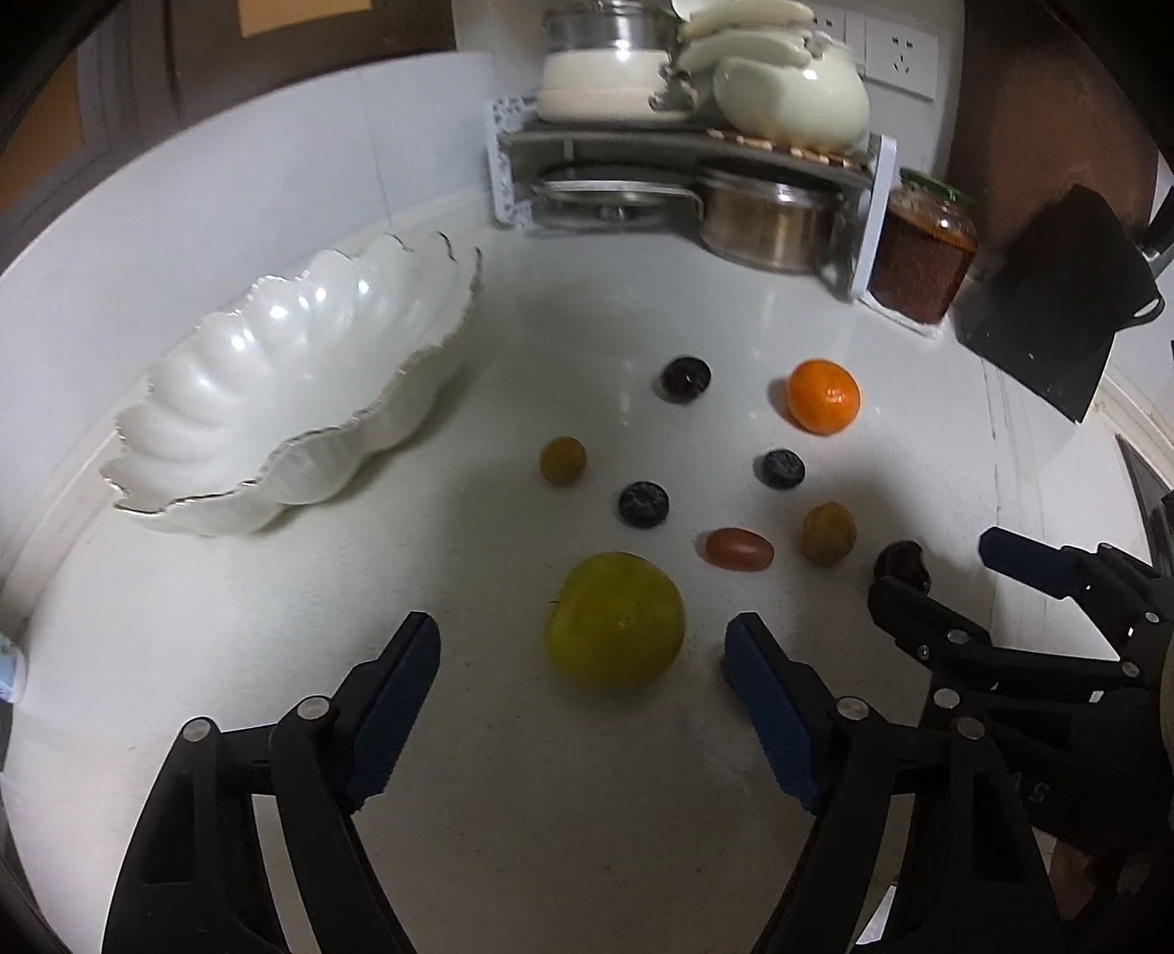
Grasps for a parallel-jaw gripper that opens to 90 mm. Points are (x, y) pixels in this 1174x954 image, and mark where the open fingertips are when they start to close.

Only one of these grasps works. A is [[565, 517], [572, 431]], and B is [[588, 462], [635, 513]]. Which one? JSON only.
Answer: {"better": "A", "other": "finger_hits_object"}

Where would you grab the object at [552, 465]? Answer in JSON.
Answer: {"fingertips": [[520, 476], [607, 466]]}

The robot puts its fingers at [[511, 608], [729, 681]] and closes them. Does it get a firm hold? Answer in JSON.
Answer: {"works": true}

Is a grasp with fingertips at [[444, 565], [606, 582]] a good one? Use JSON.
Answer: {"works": false, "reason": "finger_hits_object"}

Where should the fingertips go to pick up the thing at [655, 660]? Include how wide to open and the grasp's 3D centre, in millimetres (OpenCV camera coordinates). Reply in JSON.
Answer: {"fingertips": [[526, 632], [710, 645]], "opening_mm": 67, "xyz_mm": [13, 51, 157]}

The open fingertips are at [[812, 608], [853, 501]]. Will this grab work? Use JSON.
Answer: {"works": true}

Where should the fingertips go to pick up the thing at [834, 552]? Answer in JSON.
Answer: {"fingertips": [[782, 512], [863, 572]]}

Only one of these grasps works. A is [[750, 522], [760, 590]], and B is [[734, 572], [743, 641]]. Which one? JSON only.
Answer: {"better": "A", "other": "misses"}

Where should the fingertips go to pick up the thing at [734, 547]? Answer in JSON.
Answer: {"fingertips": [[732, 520], [742, 594]]}

